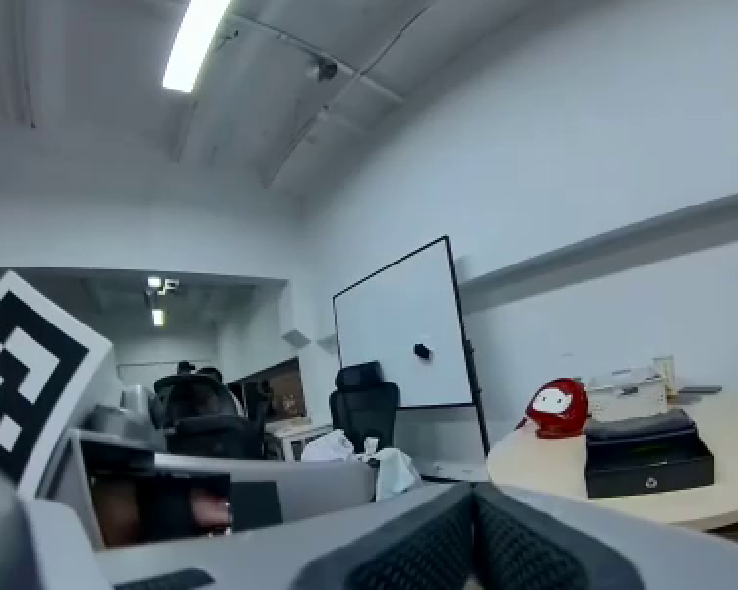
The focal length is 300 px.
| real distance pixel (530, 276) to pixel (603, 120) | 0.84 meters |
| d(pixel (512, 150), pixel (359, 148)) | 1.57 meters |
| additional distance pixel (359, 148) beyond pixel (530, 276) | 1.24 meters |
| pixel (512, 150) depth value | 1.36 meters |
| which farther pixel (361, 380) or pixel (607, 176) | Pixel (361, 380) |
| pixel (471, 87) depth estimate | 1.64 meters |
| pixel (603, 120) depth estimate | 0.97 meters |
| Distance (pixel (607, 176), pixel (471, 87)) | 1.11 meters |
